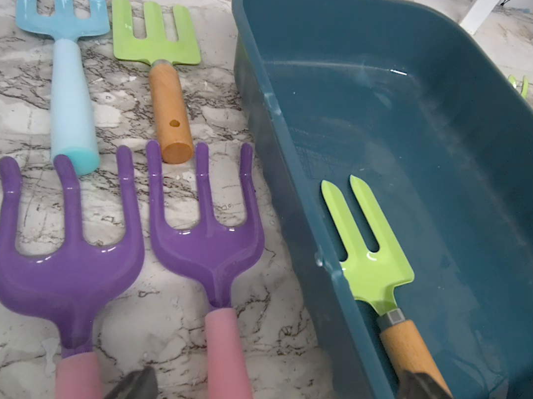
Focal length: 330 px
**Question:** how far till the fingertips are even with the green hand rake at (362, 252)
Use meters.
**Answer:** It's 0.127 m.

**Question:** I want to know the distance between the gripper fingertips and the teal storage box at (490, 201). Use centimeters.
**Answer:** 28.9 cm, roughly.

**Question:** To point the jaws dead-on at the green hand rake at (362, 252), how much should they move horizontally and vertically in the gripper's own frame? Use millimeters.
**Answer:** Move 60 mm right and 49 mm down.

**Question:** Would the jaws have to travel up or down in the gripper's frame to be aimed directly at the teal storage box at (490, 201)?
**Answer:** Go down.

